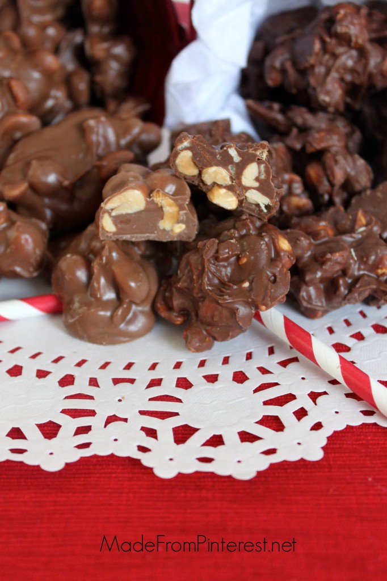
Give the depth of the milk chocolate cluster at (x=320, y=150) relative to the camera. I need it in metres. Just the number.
0.295

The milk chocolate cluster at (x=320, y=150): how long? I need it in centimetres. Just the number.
5.2

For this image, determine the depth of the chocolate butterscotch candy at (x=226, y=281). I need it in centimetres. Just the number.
25.0

